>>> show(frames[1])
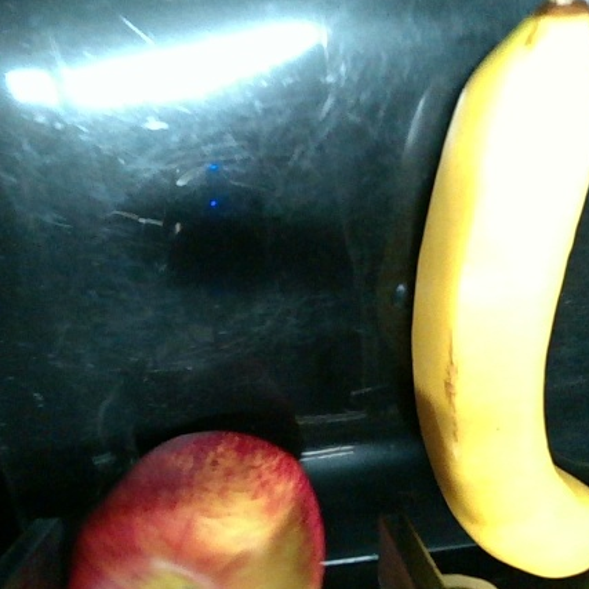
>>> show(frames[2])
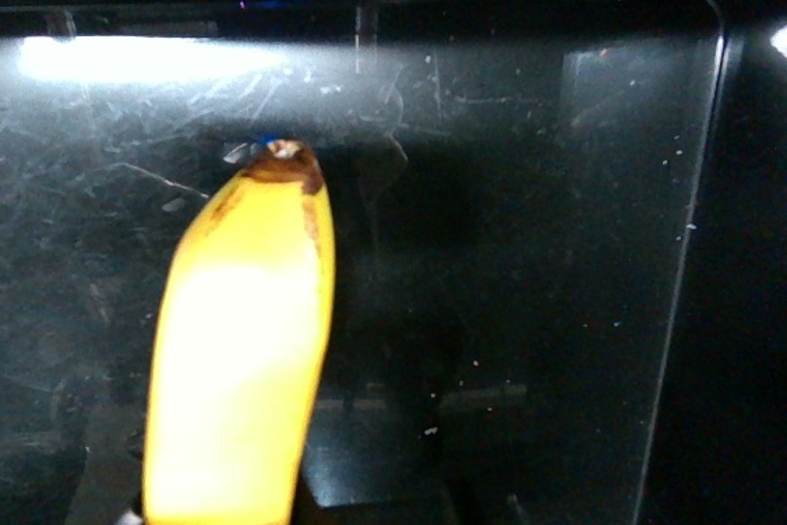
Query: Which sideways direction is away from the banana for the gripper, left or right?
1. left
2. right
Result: 2. right
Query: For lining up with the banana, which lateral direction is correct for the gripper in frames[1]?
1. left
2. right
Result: 2. right
